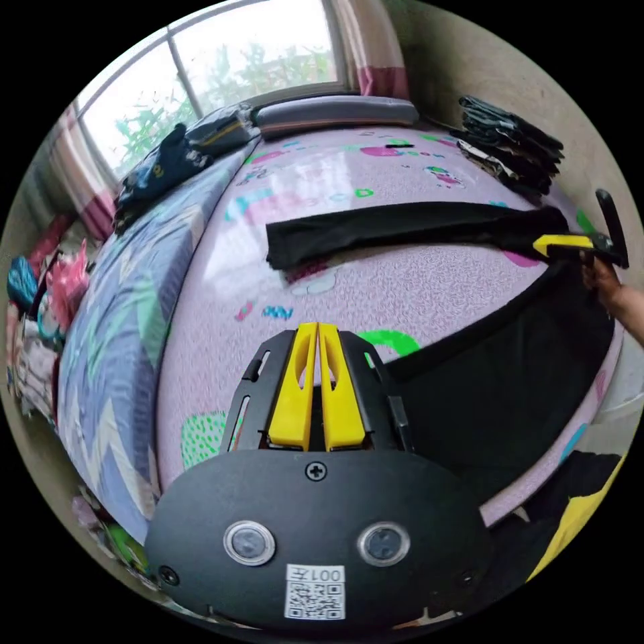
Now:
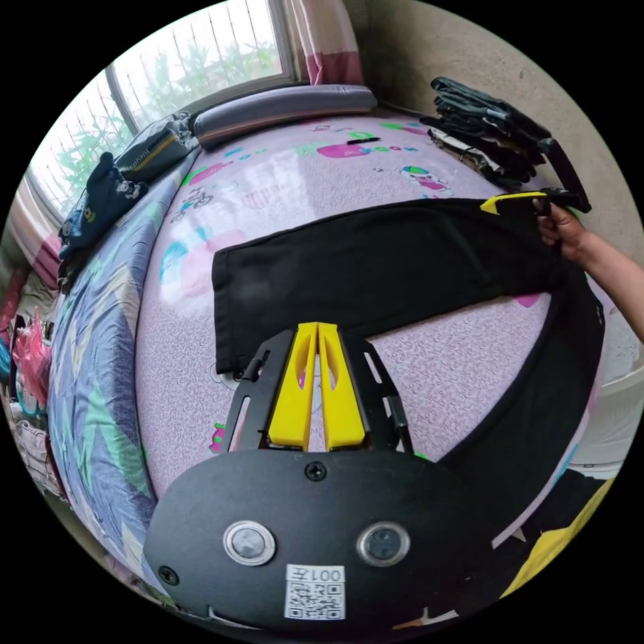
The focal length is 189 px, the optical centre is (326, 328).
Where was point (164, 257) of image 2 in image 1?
[230, 206]
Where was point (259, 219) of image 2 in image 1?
[309, 188]
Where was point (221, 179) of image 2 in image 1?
[280, 162]
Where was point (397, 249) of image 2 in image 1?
[406, 210]
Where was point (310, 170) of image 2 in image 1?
[352, 163]
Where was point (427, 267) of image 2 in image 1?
[427, 222]
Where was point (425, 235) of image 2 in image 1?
[430, 206]
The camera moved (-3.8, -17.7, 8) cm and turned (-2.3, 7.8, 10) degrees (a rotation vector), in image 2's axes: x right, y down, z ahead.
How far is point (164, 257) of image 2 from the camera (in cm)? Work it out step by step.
Same point in image 1: (230, 206)
Lens distortion: too large to triangulate
Depth by eye ~ 36.3 cm
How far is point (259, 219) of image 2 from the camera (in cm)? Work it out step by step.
Same point in image 1: (309, 188)
Lens distortion: too large to triangulate
Depth by eye ~ 36.4 cm
